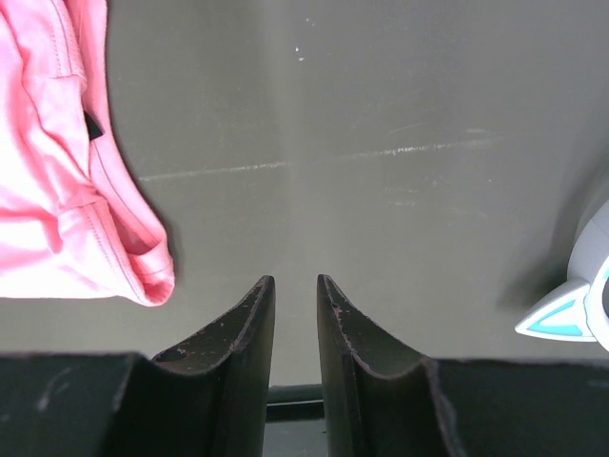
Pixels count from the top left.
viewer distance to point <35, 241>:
23 centimetres.
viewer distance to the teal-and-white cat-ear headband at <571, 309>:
23 centimetres.
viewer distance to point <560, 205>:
23 centimetres.
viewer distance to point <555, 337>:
24 centimetres.
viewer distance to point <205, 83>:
20 centimetres.
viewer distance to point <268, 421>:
32 centimetres.
